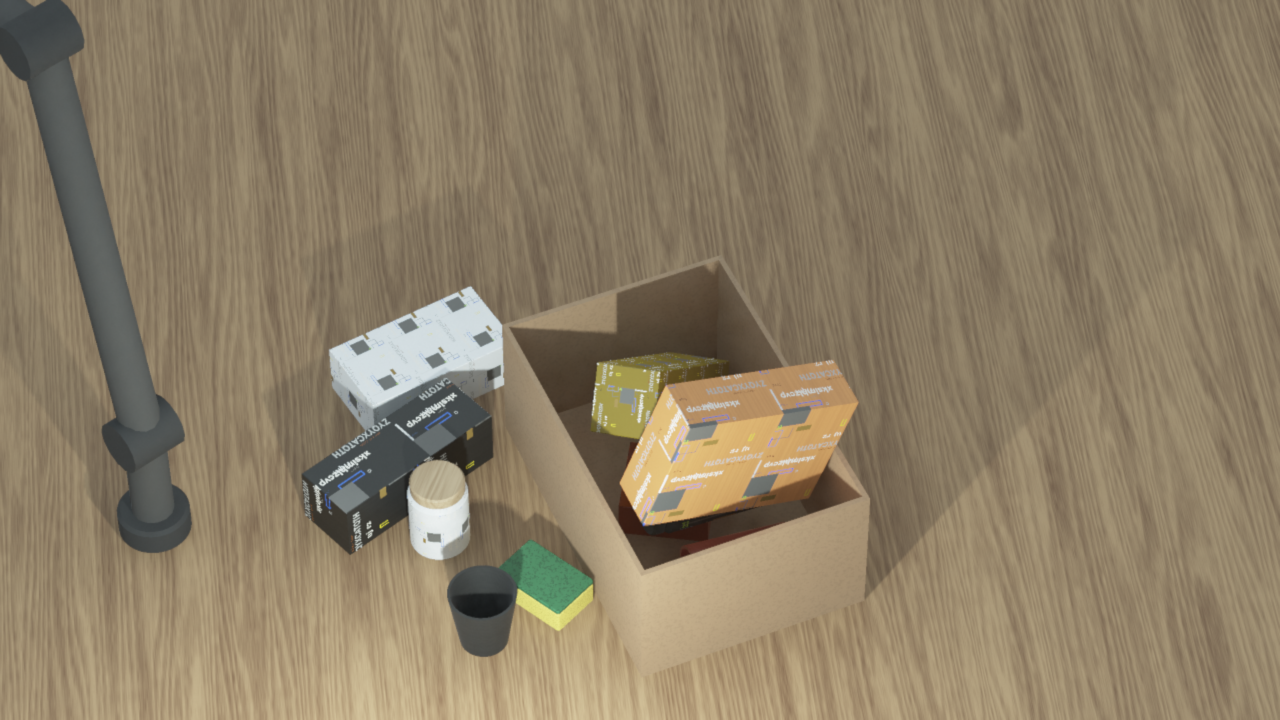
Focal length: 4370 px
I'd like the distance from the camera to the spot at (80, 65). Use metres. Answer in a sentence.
The estimated depth of the spot at (80, 65) from the camera is 5.23 metres.
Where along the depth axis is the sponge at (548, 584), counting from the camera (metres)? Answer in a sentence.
The sponge at (548, 584) has a depth from the camera of 4.65 metres.
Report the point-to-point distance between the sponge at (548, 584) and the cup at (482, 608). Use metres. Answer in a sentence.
In the real scene, the sponge at (548, 584) and the cup at (482, 608) are separated by 0.07 metres, point to point.
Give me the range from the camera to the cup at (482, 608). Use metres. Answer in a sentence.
The cup at (482, 608) lies at roughly 4.65 metres from the camera.
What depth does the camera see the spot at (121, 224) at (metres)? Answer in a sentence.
The range from the camera to the spot at (121, 224) is 5.05 metres.
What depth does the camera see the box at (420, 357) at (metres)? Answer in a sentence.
In camera coordinates, the box at (420, 357) has a depth of 4.83 metres.
